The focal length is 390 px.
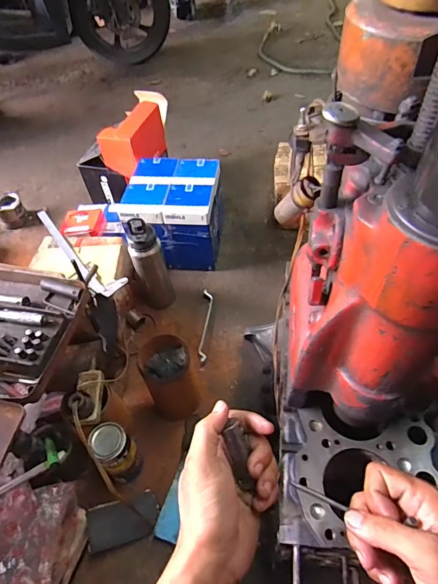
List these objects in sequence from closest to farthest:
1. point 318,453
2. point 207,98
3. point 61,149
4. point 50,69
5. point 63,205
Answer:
1. point 318,453
2. point 63,205
3. point 61,149
4. point 207,98
5. point 50,69

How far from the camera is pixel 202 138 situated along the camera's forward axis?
1.598m

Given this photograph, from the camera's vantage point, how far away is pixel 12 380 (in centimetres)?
55.6

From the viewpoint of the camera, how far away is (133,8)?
1.890m

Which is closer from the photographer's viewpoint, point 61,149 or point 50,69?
point 61,149

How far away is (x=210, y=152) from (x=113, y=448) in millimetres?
1196

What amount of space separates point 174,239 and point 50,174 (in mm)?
769

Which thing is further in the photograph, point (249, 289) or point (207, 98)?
point (207, 98)

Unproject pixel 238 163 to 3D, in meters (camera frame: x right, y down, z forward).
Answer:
(0.074, -0.482, 1.471)

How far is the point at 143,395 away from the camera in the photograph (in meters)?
0.927

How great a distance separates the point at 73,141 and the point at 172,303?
3.347 feet

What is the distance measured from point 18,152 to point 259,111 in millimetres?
1026

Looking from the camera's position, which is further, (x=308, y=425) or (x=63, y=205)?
(x=63, y=205)

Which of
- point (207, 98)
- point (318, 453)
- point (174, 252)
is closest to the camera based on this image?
point (318, 453)

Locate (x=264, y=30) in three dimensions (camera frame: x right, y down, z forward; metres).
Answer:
(0.255, -1.467, 2.192)

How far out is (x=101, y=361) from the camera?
881 mm

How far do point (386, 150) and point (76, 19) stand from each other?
6.925ft

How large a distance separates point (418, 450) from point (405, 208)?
0.377 m

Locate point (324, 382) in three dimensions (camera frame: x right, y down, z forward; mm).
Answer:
(131, 112, 486)

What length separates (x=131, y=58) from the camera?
2018mm

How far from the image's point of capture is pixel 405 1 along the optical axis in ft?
1.070

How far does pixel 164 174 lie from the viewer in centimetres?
109.2

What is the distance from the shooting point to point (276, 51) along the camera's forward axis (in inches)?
79.87
